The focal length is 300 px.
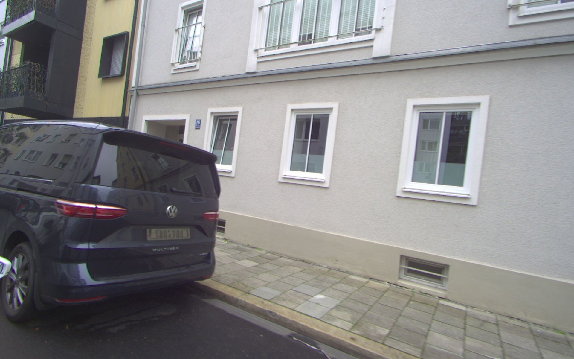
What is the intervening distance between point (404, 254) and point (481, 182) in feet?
5.13

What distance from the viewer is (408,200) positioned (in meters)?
4.92

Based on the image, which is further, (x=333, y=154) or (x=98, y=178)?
(x=333, y=154)

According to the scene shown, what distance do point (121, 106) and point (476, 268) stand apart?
10.4 meters

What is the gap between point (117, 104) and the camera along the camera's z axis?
976 centimetres

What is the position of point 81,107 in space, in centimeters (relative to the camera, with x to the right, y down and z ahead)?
(-775, -286, 1103)

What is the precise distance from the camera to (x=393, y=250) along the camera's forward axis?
4936mm

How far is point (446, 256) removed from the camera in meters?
4.56

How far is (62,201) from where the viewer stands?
2572 millimetres

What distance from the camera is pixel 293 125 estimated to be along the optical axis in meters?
6.19

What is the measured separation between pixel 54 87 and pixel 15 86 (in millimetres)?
1302

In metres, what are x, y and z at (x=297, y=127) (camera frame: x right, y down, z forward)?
(0.18, -1.21, 6.20)

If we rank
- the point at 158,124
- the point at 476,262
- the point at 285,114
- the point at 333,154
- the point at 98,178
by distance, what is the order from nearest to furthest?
the point at 98,178
the point at 476,262
the point at 333,154
the point at 285,114
the point at 158,124

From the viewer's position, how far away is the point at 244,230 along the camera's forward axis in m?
6.63

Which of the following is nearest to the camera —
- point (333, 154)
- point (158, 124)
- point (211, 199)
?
point (211, 199)

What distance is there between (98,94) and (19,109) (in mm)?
2913

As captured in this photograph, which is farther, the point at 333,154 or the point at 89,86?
the point at 89,86

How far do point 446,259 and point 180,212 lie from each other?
12.9 ft

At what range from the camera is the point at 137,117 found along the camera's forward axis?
9.10 metres

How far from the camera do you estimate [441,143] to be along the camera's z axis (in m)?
5.35

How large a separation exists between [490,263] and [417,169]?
5.71 feet

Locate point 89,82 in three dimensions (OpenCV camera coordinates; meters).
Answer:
(-7.27, -3.69, 10.79)

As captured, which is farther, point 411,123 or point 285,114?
point 285,114
